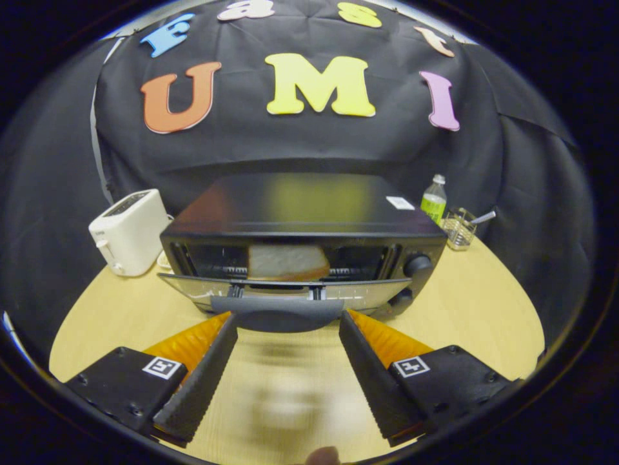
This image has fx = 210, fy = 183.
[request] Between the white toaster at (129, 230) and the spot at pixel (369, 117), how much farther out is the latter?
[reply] With the white toaster at (129, 230) set to zero depth, the spot at pixel (369, 117) sits at 29.2 centimetres.
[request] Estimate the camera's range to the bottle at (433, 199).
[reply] The bottle at (433, 199) is at a depth of 45.1 centimetres.
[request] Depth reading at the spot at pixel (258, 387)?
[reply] The spot at pixel (258, 387) has a depth from the camera of 17.6 centimetres.
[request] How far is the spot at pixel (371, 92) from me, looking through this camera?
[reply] The spot at pixel (371, 92) is at a depth of 55.6 centimetres.
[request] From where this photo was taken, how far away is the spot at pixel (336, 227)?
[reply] The scene depth at the spot at pixel (336, 227) is 22.6 centimetres.
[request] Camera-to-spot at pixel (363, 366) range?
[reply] The picture puts the spot at pixel (363, 366) at a depth of 8.9 centimetres.
